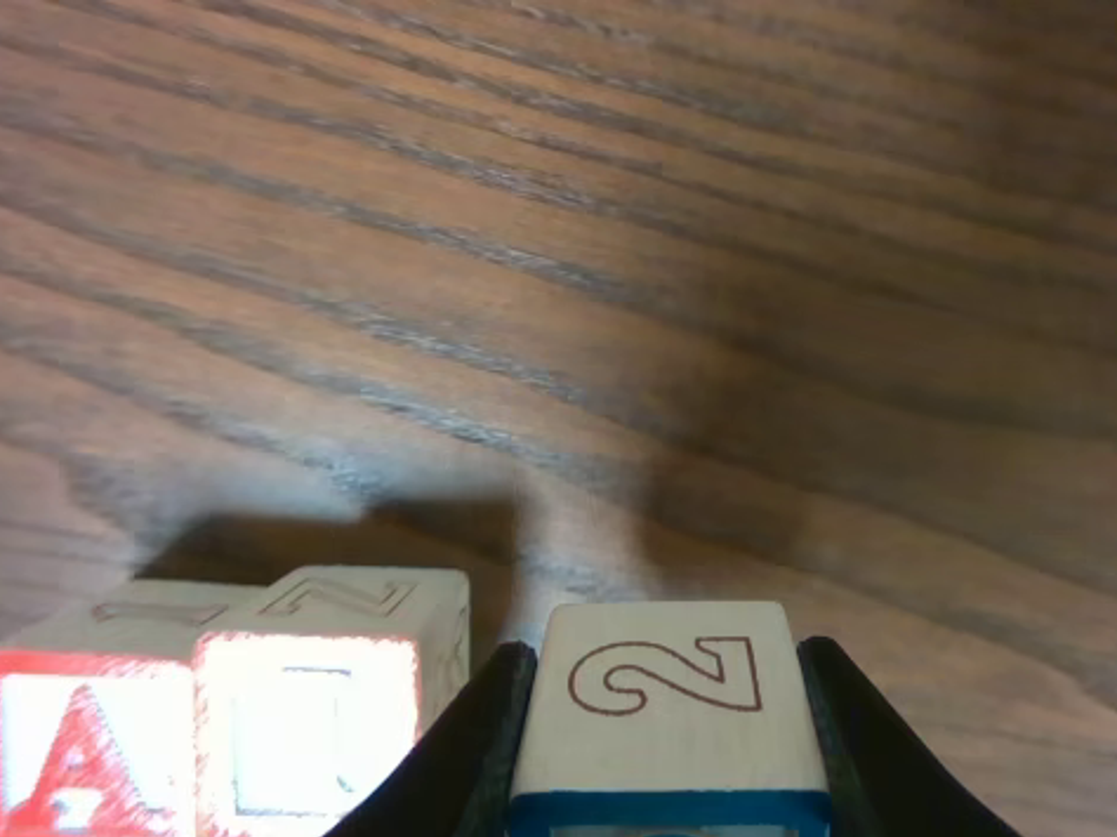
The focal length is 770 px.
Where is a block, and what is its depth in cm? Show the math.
Location: (670, 746)
Edge pixels: (526, 725), (811, 725)
Apparent size = 811 - 526 = 285 px
True size ≈ 2.8 cm
Distance from the camera = focal length · true size / apparent size = 770 · 2.8 / 285 = 7.6 cm
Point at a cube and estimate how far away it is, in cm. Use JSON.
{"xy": [83, 710], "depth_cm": 10.0}
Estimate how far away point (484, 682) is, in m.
0.084
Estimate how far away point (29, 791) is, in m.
0.100
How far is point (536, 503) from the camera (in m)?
0.129
